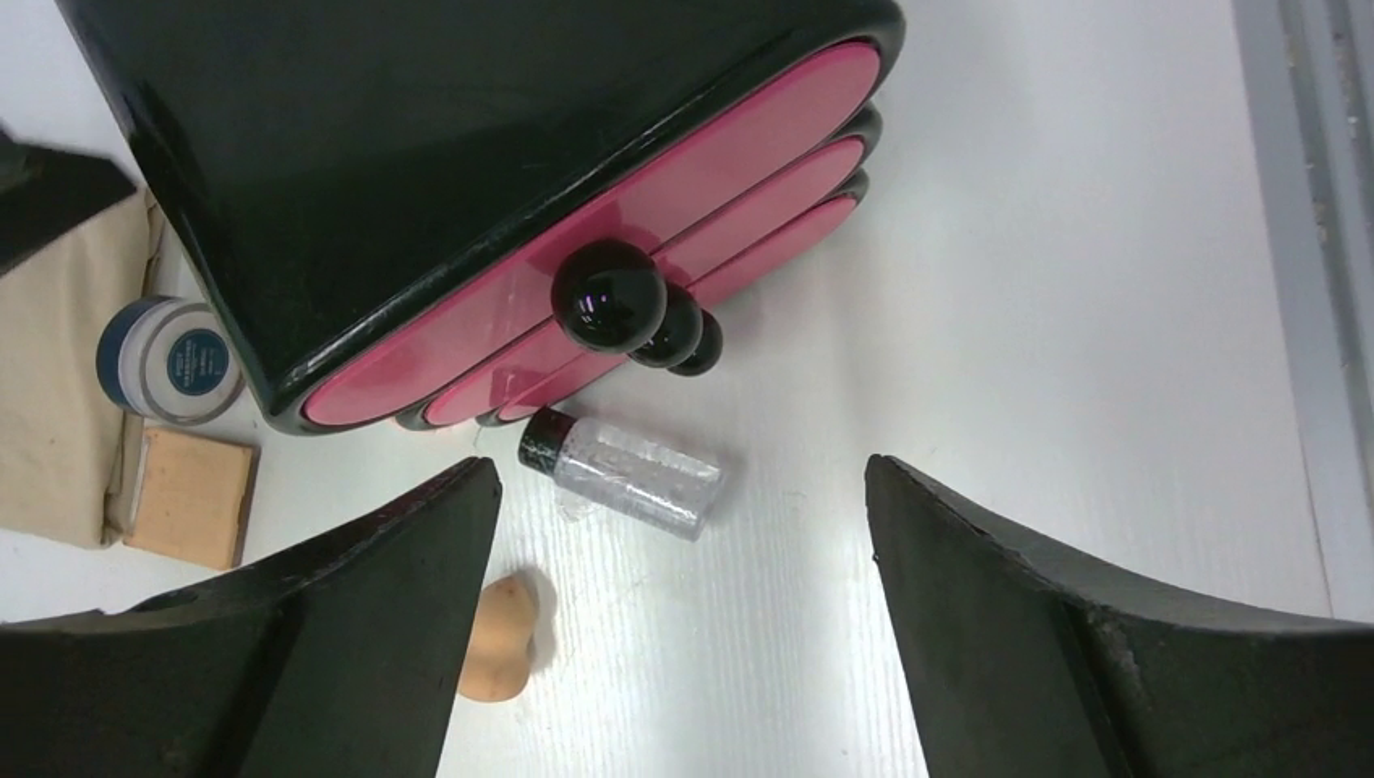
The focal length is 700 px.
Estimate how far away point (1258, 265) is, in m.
0.295
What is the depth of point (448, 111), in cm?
16.3
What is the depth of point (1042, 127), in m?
0.313
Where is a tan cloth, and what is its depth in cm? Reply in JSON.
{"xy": [68, 469], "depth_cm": 37.7}
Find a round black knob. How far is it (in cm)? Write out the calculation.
Location: (679, 336)
Endpoints: (653, 367), (692, 298)
Apparent size = sqrt((692 - 653)^2 + (367 - 298)^2) = 79 px
Actual size: about 2.7 cm
Distance from the camera = focal length * actual size / apparent size = 700 * 2.7 / 79 = 23.9 cm
